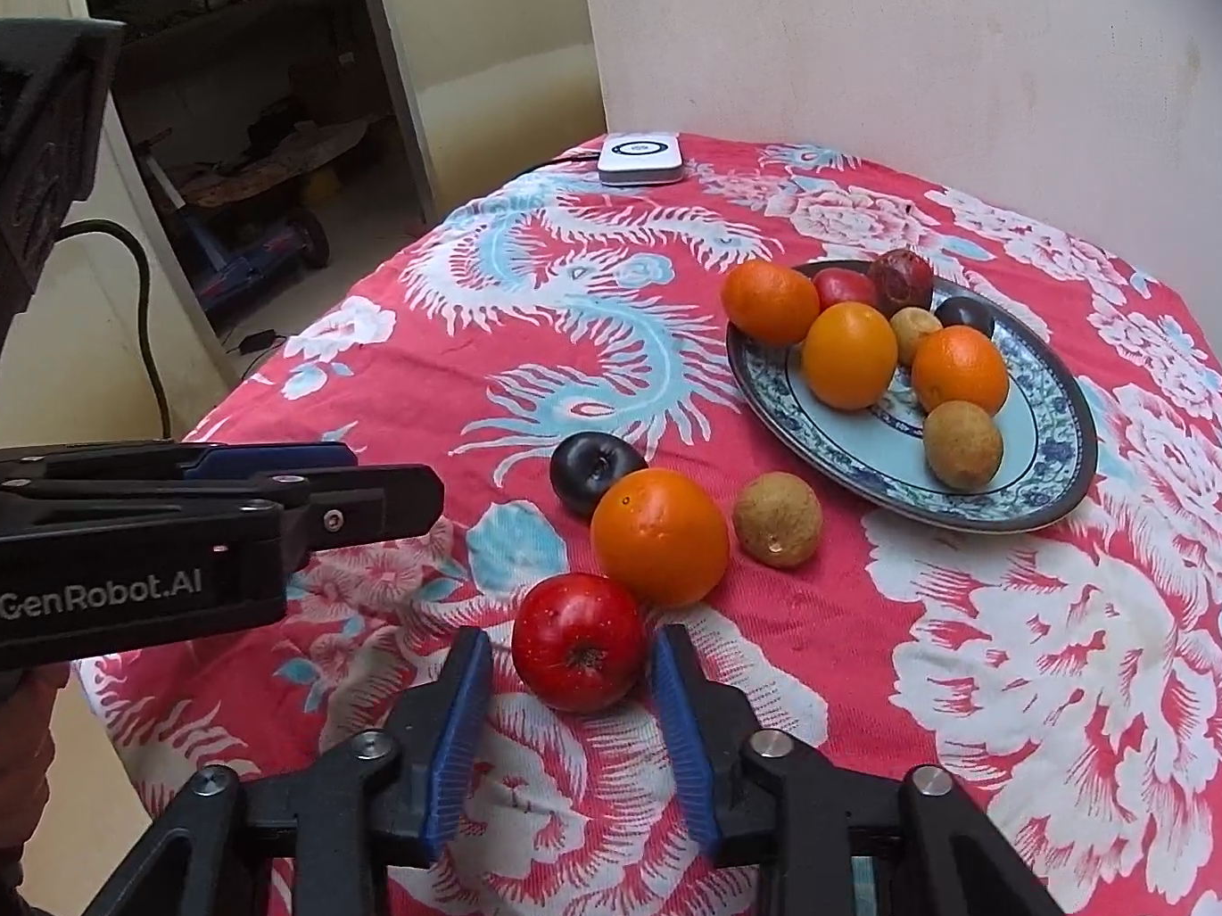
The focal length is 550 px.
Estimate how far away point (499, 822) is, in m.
0.11
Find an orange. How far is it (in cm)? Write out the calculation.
Pixel: (655, 530)
Edges: (604, 495), (721, 578)
Size in pixels = sqrt((721 - 604)**2 + (578 - 495)**2) = 143 px
Physical size ~ 3.3 cm
Depth = focal length * physical size / size in pixels = 550 * 3.3 / 143 = 12.7 cm
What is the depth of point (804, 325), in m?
0.16
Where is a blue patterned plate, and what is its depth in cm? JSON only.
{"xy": [873, 453], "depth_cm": 15.3}
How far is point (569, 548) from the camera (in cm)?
15.1
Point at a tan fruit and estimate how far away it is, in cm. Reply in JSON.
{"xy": [779, 509], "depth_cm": 12.7}
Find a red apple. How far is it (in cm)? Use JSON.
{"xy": [581, 639], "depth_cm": 10.7}
